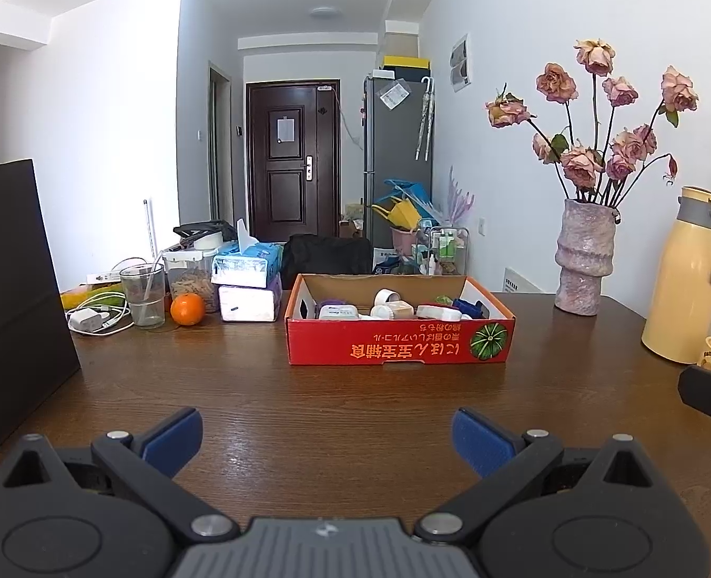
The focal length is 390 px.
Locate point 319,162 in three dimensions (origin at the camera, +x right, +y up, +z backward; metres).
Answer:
(-0.425, 1.547, -4.639)

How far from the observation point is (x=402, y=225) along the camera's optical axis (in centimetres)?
282.7

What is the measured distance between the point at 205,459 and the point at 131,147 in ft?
9.47

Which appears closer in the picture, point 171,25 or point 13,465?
point 13,465

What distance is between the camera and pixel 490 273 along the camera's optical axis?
192.8 centimetres

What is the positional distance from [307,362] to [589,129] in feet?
3.67

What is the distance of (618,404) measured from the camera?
1.403ft

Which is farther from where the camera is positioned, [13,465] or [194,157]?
[194,157]

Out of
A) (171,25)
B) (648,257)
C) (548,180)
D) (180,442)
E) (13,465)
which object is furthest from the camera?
(171,25)

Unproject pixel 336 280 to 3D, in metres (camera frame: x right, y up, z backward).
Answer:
(-0.035, 0.016, -0.721)

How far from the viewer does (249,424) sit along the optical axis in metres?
0.40

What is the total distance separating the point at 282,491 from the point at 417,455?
0.450ft

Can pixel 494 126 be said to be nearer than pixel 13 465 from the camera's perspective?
No

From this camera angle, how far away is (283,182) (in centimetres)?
468.6

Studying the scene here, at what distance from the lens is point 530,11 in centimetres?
120.4

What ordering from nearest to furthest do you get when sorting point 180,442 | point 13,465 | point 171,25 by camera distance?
point 13,465
point 180,442
point 171,25

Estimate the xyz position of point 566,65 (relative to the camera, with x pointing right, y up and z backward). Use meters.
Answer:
(0.747, 0.787, -1.067)

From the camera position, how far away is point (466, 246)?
2270 millimetres

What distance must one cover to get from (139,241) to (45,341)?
262.1 cm

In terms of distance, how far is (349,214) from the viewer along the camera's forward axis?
4.70 meters

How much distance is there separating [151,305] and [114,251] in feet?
8.47

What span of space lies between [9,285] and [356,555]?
1.694 feet

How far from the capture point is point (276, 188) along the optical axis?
4703mm
